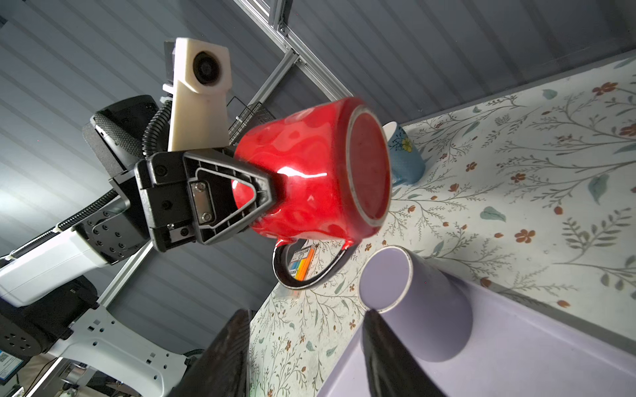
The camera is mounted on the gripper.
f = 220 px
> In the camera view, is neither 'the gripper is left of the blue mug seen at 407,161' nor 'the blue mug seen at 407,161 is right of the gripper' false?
Yes
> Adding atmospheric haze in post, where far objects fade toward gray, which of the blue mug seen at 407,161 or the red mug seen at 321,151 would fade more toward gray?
The blue mug
